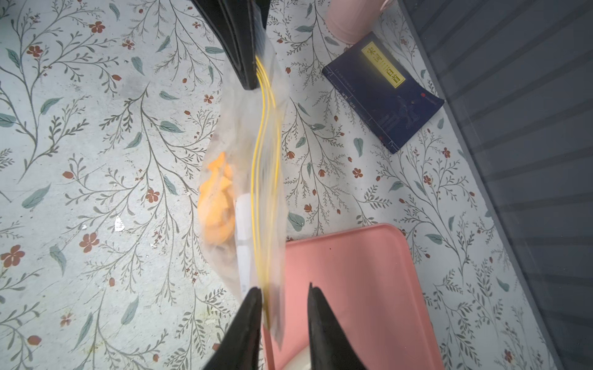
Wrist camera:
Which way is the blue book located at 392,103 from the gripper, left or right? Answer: right
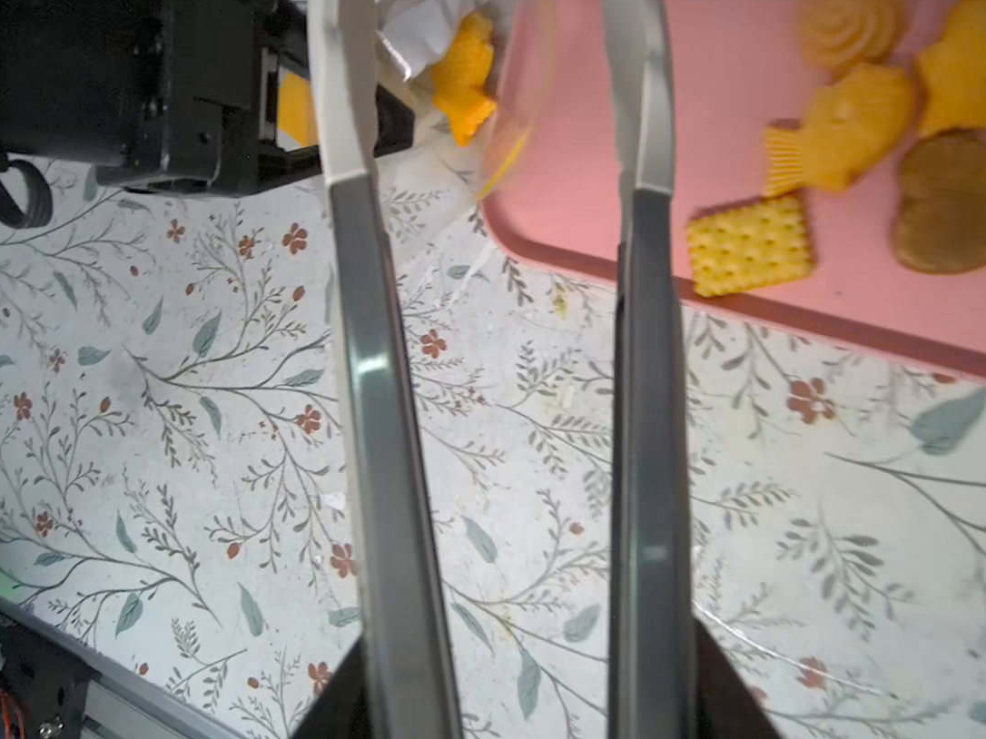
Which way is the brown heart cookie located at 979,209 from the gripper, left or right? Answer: right
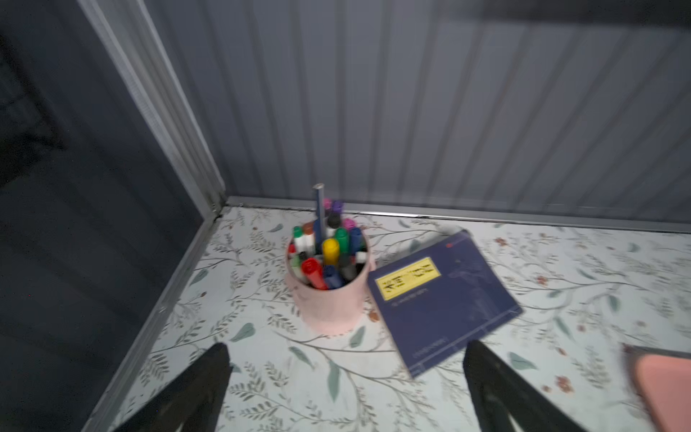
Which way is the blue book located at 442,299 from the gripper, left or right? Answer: right
